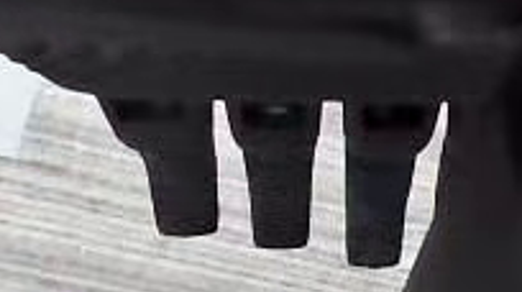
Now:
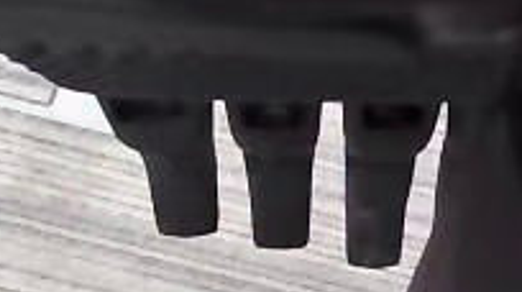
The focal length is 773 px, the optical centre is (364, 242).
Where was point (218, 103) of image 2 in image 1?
on the gripper
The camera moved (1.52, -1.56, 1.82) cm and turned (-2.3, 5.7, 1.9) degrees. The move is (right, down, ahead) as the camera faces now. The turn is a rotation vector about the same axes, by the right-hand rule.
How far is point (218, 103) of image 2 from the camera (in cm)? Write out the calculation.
Match in image 1: it moves with the camera, so can't triangulate
Depth by eye ≈ 8.7 cm
